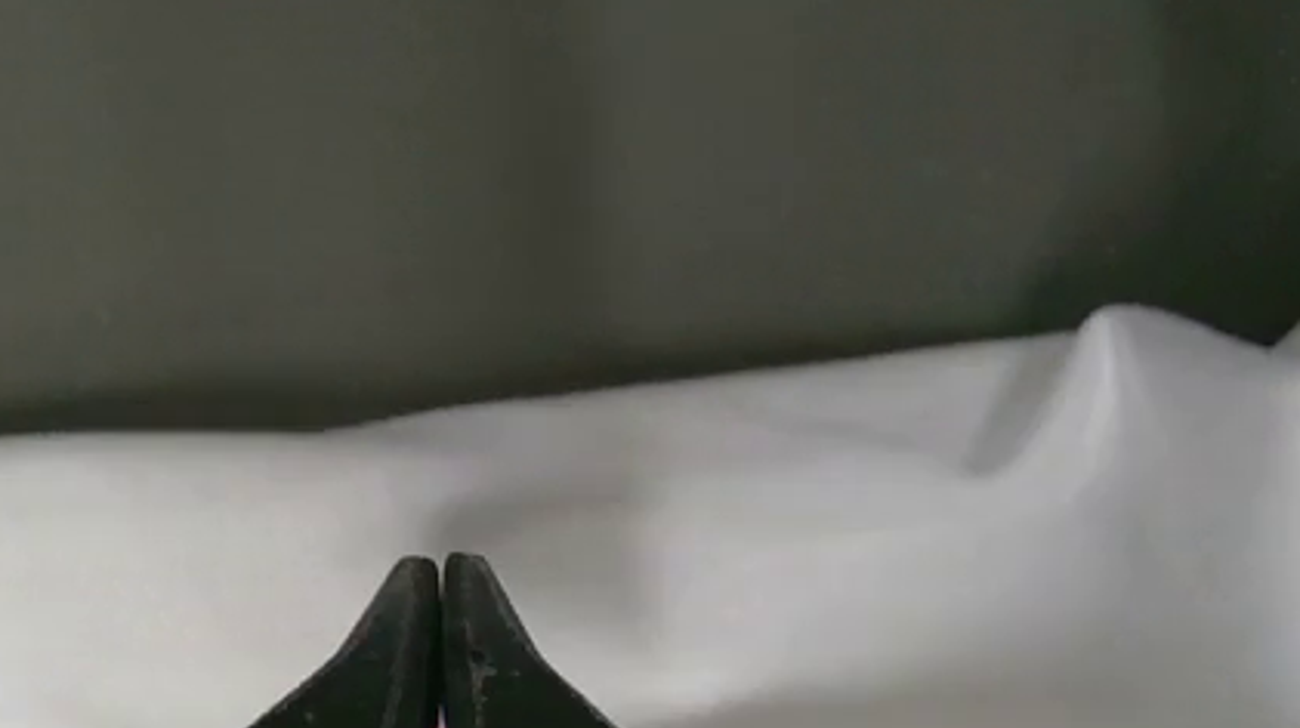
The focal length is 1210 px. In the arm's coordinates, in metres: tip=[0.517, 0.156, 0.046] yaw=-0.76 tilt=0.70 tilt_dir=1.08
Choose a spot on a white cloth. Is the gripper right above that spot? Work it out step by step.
White cloth: pixel (1122, 572)
Spot straight below the gripper: (477, 527)
Gap right in the picture ~ 0.084 m
Gap up in the picture ~ 0.000 m
Picture right, in the arm's axes = (cos(yaw), sin(yaw)) = (cos(-0.76), sin(-0.76)) = (0.725, -0.689)
Picture up, in the arm's axes = (-sin(yaw), cos(yaw)) = (0.689, 0.725)
Move = gap right * picture right + gap up * picture up = 0.084 * (0.725, -0.689) + 0.000 * (0.689, 0.725) = (0.061, -0.058) m
Goal = tip + move = (0.517, 0.156) + (0.061, -0.058) = (0.578, 0.098) m
Distance to move = sqrt(0.061**2 + (-0.058)**2) = 0.084 m
Lined up (within 0.02 m)? 0.084 >= 0.02, so no
